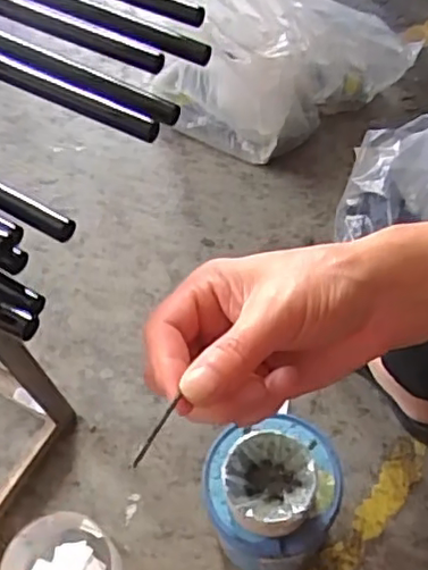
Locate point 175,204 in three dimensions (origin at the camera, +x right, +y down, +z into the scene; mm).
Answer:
(-54, -113, 976)

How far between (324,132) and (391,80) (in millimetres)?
135

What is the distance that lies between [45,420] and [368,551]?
0.398 metres

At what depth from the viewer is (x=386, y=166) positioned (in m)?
0.872

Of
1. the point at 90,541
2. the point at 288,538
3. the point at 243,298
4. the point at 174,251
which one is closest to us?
the point at 243,298

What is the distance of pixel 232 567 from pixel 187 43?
0.592m

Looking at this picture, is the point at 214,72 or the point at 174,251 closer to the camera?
the point at 214,72

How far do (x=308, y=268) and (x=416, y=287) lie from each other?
0.055m

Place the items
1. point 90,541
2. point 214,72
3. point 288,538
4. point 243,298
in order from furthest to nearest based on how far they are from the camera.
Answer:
1. point 214,72
2. point 90,541
3. point 288,538
4. point 243,298

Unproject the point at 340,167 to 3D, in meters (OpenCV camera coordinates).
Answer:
(0.186, -0.174, 1.008)

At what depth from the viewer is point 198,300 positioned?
0.314 m

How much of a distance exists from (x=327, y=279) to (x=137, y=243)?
66.9 centimetres

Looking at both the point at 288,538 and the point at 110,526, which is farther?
the point at 110,526

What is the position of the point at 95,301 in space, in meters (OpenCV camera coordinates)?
(-0.155, 0.021, 0.918)

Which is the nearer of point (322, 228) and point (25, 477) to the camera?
point (25, 477)

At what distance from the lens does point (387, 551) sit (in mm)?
749

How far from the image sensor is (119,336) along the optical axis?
893 mm

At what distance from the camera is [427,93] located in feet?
3.577

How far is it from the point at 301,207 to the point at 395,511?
43.3cm

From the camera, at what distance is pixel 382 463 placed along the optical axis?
0.792 m

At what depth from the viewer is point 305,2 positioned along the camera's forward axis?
97.3cm

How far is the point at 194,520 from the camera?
2.573 ft

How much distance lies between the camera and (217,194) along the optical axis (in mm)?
988
